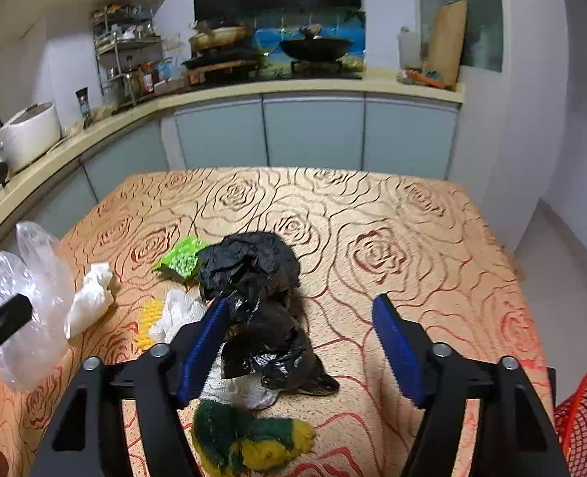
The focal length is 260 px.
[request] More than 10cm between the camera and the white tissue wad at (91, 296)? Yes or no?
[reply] yes
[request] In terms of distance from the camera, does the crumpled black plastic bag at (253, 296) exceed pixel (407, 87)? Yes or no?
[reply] no
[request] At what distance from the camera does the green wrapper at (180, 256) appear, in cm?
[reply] 22.6cm.
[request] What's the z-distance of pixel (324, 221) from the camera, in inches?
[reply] Depth: 11.5in.
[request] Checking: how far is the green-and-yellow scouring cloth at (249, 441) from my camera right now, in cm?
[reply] It's 10.4cm away.
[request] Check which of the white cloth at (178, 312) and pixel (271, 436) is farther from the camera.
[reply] The white cloth at (178, 312) is farther.
